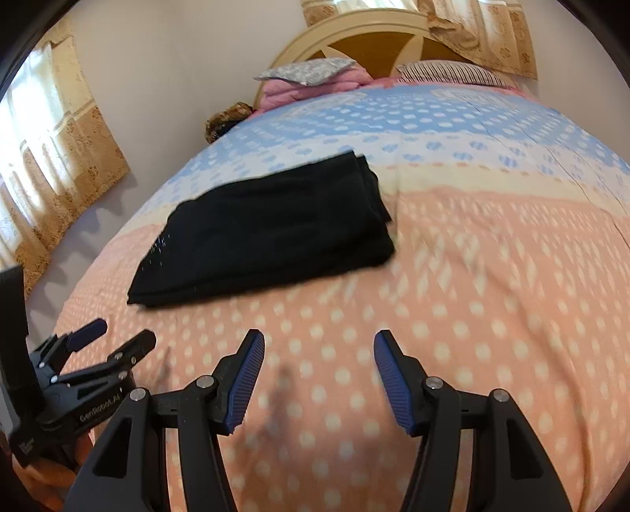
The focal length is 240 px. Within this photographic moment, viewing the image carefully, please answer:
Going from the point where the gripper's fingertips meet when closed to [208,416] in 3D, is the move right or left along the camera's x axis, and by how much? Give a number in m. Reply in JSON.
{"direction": "left", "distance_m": 0.035}

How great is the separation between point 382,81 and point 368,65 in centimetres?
28.8

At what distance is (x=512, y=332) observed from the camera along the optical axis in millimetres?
108

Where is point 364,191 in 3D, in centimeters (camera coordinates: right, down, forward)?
(3.8, -6.7, 19.4)

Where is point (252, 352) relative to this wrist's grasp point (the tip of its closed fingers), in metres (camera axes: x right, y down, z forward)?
(-0.030, -0.001, -0.030)

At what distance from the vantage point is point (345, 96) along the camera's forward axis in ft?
2.632

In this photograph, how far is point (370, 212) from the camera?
176 millimetres

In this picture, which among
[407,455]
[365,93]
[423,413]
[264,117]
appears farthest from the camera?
[264,117]

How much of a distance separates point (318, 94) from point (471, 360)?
125.3 cm

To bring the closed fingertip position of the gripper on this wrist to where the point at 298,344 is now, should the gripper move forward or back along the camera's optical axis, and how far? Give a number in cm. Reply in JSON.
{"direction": "forward", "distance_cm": 3.3}

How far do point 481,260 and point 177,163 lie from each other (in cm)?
186.6

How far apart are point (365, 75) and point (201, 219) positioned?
1238mm

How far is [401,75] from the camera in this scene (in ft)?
3.080

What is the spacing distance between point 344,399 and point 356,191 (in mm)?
160

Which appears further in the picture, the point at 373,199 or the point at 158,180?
the point at 158,180

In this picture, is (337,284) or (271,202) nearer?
(337,284)

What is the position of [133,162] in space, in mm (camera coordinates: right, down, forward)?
(-1166, -685, 1089)

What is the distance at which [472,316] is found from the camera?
5.00 inches

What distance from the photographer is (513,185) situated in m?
0.204

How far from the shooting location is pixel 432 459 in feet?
0.139

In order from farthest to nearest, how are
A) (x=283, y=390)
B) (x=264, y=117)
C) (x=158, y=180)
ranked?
(x=158, y=180)
(x=264, y=117)
(x=283, y=390)

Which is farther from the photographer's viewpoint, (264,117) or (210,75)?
(210,75)

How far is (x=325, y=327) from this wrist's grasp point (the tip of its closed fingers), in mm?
37

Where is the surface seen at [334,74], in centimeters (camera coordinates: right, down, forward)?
(7.6, -95.0, 88.6)

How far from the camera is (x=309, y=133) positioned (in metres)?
0.481

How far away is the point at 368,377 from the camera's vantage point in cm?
13.0

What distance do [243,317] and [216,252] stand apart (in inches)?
2.80
